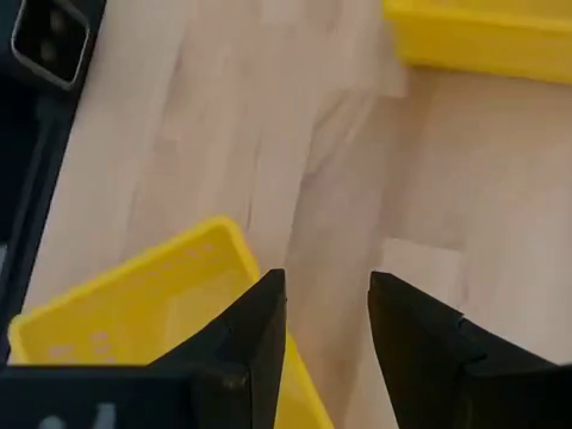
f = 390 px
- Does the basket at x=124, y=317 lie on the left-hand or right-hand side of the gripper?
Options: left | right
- left
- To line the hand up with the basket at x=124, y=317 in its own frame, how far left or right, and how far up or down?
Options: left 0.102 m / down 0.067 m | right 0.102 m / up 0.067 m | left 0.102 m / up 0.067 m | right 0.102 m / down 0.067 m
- left 0.102 m / down 0.067 m
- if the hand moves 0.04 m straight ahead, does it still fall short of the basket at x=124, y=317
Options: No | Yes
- Yes
